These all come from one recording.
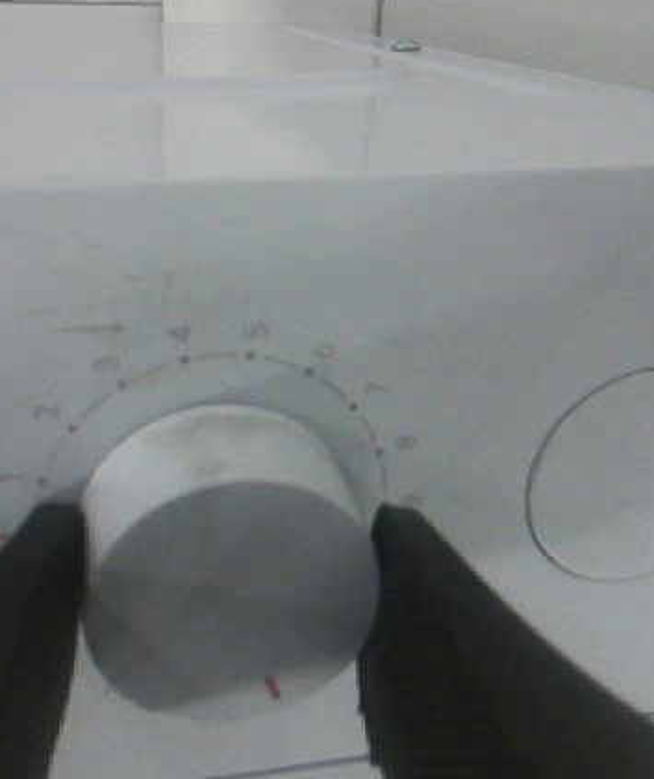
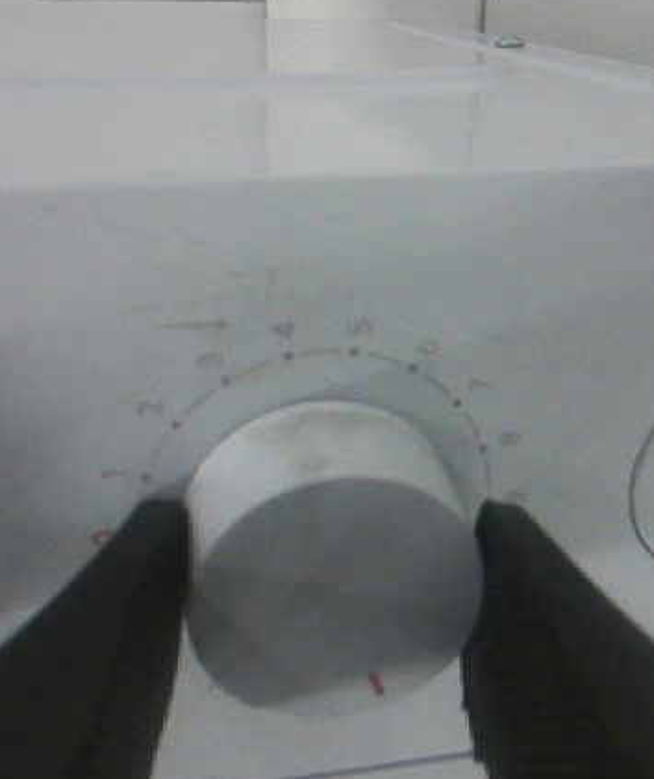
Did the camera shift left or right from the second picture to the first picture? right
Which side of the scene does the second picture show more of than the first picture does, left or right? left
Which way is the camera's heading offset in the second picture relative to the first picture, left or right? left
